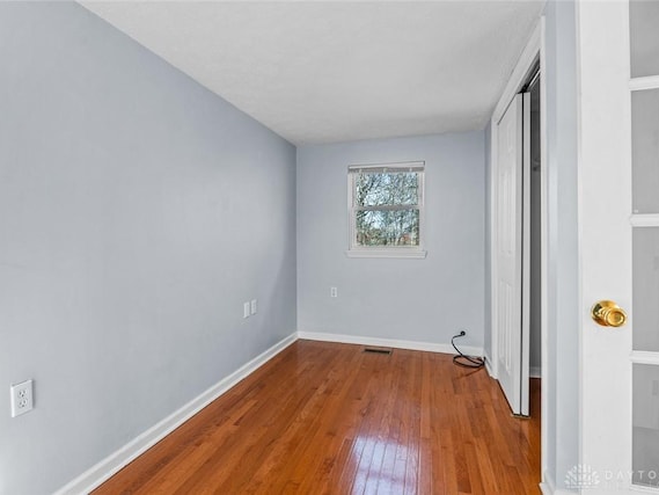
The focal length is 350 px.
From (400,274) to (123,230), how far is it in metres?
2.71

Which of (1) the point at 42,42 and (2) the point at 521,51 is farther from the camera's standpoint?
(2) the point at 521,51

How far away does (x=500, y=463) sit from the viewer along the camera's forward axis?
1862 millimetres

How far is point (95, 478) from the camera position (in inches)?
65.6

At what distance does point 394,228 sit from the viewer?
387cm

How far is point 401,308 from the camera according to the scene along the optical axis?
3783 mm

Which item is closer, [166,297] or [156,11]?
[156,11]

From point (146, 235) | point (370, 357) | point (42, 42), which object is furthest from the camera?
point (370, 357)

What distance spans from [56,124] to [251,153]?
174cm

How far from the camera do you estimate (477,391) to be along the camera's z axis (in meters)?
2.75

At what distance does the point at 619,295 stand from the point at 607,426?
0.41 meters

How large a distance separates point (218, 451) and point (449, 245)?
276 cm

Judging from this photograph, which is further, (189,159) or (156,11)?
(189,159)

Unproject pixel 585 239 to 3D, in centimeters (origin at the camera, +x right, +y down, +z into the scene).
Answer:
(78, -2, 109)

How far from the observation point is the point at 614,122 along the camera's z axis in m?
1.07

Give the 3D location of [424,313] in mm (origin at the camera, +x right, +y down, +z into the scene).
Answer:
(993, 692, 3717)

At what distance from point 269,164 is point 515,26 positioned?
2273mm

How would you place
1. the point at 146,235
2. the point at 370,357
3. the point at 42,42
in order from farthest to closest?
the point at 370,357, the point at 146,235, the point at 42,42

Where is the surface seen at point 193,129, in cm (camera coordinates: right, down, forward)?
(-92, -80, 238)

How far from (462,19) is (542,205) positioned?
39.3 inches

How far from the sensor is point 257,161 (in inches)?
128

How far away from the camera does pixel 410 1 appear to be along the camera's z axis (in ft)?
5.30

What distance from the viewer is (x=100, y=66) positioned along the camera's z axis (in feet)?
5.58
